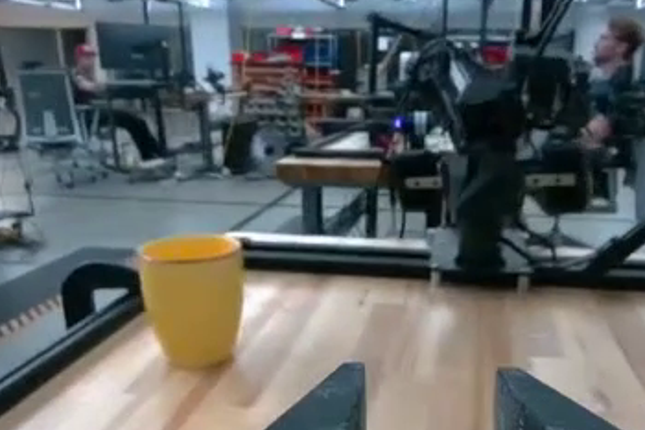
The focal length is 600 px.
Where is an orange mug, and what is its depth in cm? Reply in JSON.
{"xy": [192, 299], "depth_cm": 49.4}
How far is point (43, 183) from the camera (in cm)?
517.7
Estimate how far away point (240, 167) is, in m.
4.961
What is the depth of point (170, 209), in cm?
445.2
